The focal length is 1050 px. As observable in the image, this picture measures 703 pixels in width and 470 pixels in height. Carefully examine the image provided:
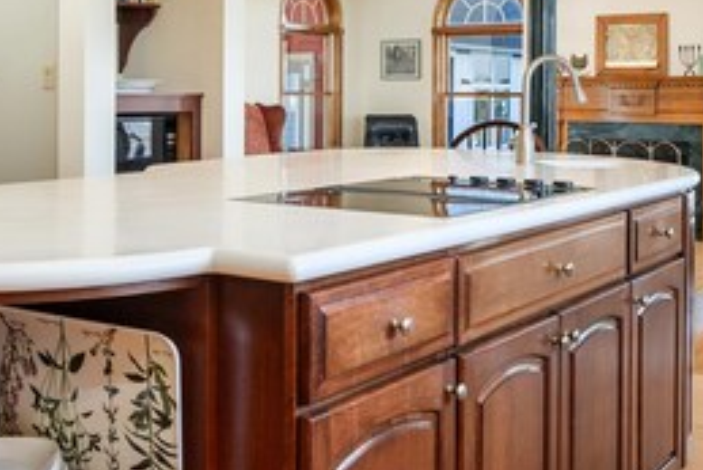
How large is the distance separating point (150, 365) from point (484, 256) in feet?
2.09

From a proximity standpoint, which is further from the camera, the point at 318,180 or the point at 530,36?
the point at 530,36

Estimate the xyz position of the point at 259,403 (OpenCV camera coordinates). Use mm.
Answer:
(-125, 223, 1418)

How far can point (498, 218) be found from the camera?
184cm

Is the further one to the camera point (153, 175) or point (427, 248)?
point (153, 175)

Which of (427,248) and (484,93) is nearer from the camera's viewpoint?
(427,248)

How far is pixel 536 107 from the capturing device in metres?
5.18

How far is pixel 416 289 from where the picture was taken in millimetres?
1638

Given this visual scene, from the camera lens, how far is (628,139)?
9.08 meters

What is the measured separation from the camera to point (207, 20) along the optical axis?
17.4 feet

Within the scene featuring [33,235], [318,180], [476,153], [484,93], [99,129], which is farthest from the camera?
[484,93]

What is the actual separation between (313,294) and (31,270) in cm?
37

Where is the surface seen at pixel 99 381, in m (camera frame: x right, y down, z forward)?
(-0.37, 0.21, 1.54)

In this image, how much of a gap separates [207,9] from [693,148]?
5.01m

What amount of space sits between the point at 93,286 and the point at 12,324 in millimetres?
382

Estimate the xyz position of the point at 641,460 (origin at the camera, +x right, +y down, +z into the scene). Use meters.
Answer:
(0.70, 0.54, 2.65)

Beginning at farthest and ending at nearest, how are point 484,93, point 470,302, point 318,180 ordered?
point 484,93 > point 318,180 > point 470,302

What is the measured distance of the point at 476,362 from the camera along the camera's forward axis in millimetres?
1815

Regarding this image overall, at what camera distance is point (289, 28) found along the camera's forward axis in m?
9.89

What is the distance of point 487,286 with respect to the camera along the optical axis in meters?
1.84

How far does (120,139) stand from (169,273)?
3647mm

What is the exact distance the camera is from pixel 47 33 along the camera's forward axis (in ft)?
15.8

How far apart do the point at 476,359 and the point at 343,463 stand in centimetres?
40
